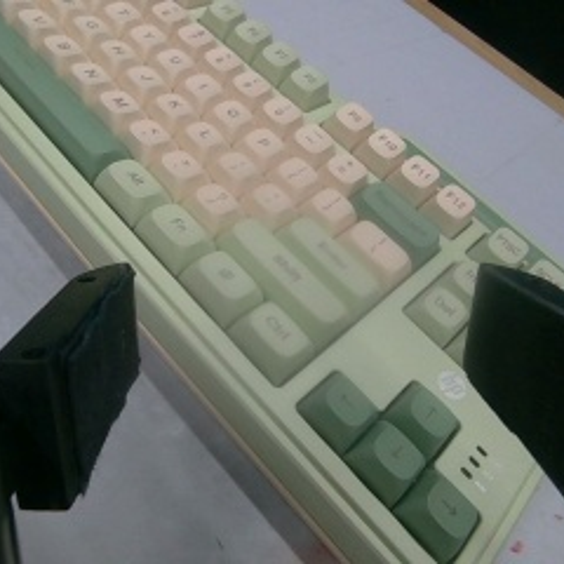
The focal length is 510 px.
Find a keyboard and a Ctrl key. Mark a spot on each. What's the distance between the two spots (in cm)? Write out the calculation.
Keyboard: pixel (301, 236), depth ≈ 17.8 cm
Ctrl key: pixel (269, 334), depth ≈ 15.2 cm
Gap across the image ≈ 3.4 cm
Depth gap = 17.8 − 15.2 = 2.6 cm
Total distance = √(gap across the image² + depth gap²) = √(3.4² + 2.6²) = 4.3 cm
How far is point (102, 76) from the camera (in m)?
0.200
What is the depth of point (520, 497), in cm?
15.1
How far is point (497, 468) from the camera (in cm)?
15.4
